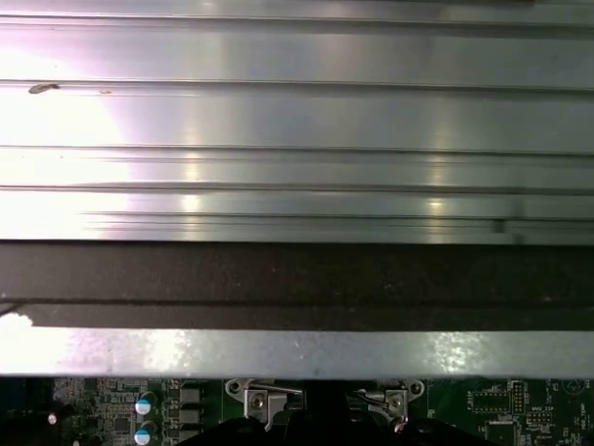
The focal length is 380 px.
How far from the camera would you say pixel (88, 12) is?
22.3 centimeters.
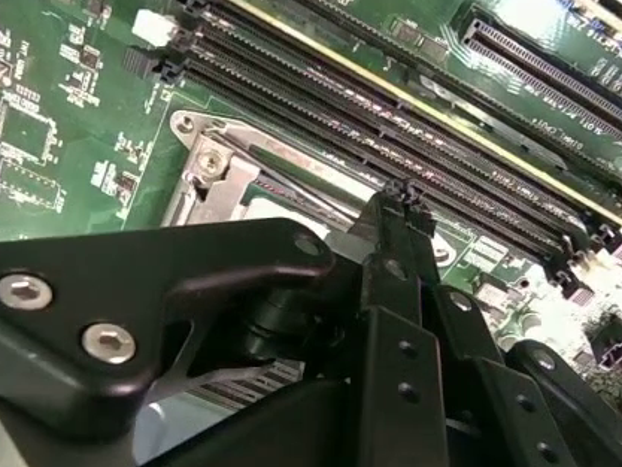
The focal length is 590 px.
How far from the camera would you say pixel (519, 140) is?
15.8 centimeters.
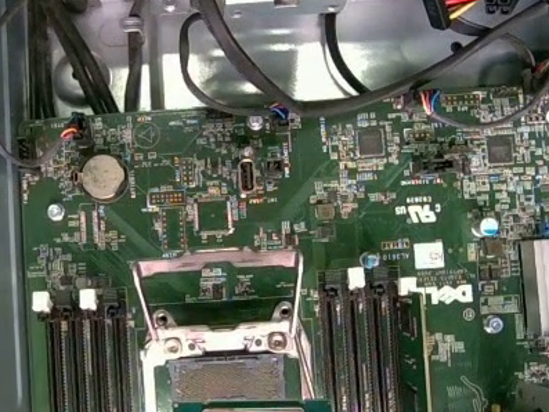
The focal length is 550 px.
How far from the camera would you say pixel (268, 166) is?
24.7 centimeters.
